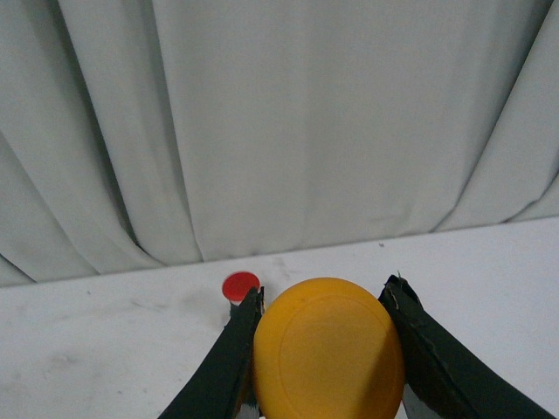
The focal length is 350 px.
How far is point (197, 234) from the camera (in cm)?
43.2
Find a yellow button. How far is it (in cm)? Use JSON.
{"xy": [328, 361], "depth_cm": 7.4}
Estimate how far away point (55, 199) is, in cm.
35.9
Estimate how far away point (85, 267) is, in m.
0.458
